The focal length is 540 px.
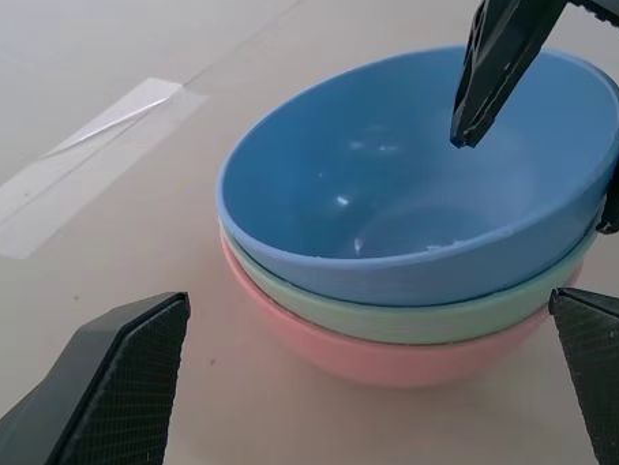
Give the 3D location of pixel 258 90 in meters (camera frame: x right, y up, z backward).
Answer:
(-0.036, 0.099, -0.383)

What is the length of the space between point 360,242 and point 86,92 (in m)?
0.265

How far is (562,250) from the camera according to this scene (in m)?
0.149

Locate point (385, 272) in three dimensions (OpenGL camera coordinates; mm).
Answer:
(19, -10, -137)

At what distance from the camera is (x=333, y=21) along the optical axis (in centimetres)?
46.9

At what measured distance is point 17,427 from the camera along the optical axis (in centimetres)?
6.1

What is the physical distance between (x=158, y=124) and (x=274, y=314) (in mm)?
228

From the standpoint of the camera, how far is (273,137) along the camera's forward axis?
232 mm

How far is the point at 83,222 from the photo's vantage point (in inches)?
11.52

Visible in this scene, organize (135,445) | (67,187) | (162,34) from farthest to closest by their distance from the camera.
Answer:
(162,34) → (67,187) → (135,445)

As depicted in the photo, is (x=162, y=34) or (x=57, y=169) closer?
(x=57, y=169)

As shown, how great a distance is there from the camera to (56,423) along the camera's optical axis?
6.0 cm

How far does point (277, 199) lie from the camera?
0.748 ft

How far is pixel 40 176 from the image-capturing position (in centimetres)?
32.6

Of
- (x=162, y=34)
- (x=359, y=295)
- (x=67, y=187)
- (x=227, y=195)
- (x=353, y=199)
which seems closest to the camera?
(x=359, y=295)

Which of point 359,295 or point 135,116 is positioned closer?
point 359,295

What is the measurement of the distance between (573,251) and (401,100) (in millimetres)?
113

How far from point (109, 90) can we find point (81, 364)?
0.366m

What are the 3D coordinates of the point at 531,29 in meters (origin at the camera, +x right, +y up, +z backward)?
(0.059, 0.054, -0.144)

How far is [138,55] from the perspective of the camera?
43.5cm

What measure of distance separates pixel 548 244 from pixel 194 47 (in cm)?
36.9

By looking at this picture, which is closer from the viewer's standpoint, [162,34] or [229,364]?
[229,364]

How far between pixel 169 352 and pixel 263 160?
146 mm
